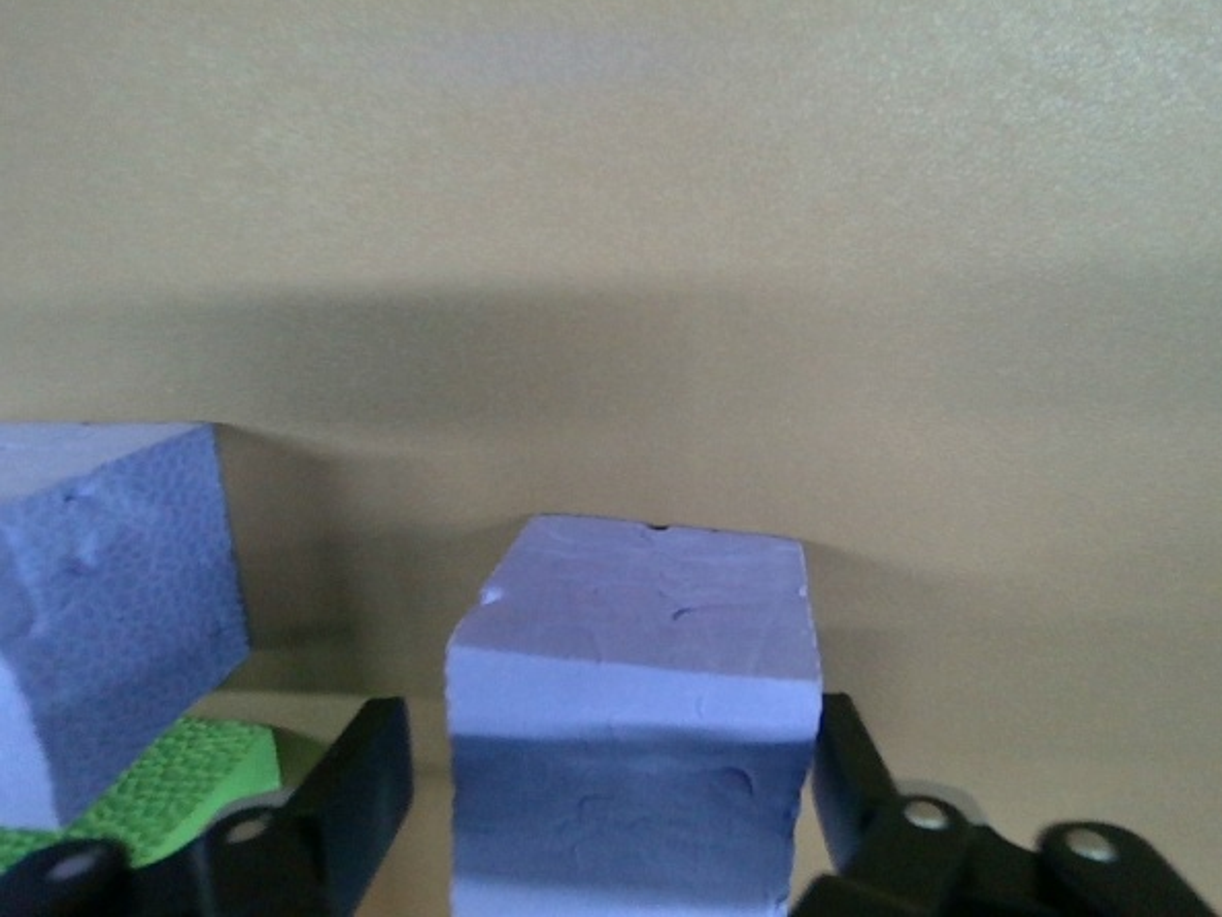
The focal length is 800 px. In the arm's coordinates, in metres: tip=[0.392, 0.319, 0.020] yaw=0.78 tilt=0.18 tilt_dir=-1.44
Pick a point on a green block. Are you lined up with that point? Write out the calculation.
Green block: pixel (209, 763)
Where the gripper would land: (611, 716)
Offset right in the picture ≈ -0.100 m
Offset up in the picture ≈ -0.026 m
Picture right, in the arm's axes = (cos(yaw), sin(yaw)) = (cos(0.78), sin(0.78)) = (0.711, 0.703)
Picture up, in the arm's axes = (-sin(yaw), cos(yaw)) = (-0.703, 0.711)
Move = offset right × picture right + offset up × picture up = -0.100 × (0.711, 0.703) + (-0.026) × (-0.703, 0.711) = (-0.053, -0.089) m
Target = tip + move = (0.392, 0.319) + (-0.053, -0.089) = (0.339, 0.230) m
Length of the move = √((-0.053)² + (-0.089)²) = 0.104 m
Lined up (within 0.02 m)? 0.104 ≥ 0.02, so no
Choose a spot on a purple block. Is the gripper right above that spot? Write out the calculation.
Purple block: pixel (633, 664)
Where the gripper would land: (611, 716)
Offset right in the picture ≈ 0.009 m
Offset up in the picture ≈ 0.032 m
Picture right, in the arm's axes = (cos(yaw), sin(yaw)) = (cos(0.78), sin(0.78)) = (0.711, 0.703)
Picture up, in the arm's axes = (-sin(yaw), cos(yaw)) = (-0.703, 0.711)
Move = offset right × picture right + offset up × picture up = 0.009 × (0.711, 0.703) + 0.032 × (-0.703, 0.711) = (-0.016, 0.029) m
Target = tip + move = (0.392, 0.319) + (-0.016, 0.029) = (0.376, 0.348) m
Length of the move = √((-0.016)² + 0.029²) = 0.033 m
Lined up (within 0.02 m)? 0.033 ≥ 0.02, so no
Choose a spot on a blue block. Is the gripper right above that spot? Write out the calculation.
Blue block: pixel (120, 606)
Where the gripper would land: (611, 716)
Offset right in the picture ≈ -0.095 m
Offset up in the picture ≈ 0.026 m
Picture right, in the arm's axes = (cos(yaw), sin(yaw)) = (cos(0.78), sin(0.78)) = (0.711, 0.703)
Picture up, in the arm's axes = (-sin(yaw), cos(yaw)) = (-0.703, 0.711)
Move = offset right × picture right + offset up × picture up = -0.095 × (0.711, 0.703) + 0.026 × (-0.703, 0.711) = (-0.086, -0.048) m
Target = tip + move = (0.392, 0.319) + (-0.086, -0.048) = (0.306, 0.271) m
Length of the move = √((-0.086)² + (-0.048)²) = 0.098 m
Lined up (within 0.02 m)? 0.098 ≥ 0.02, so no
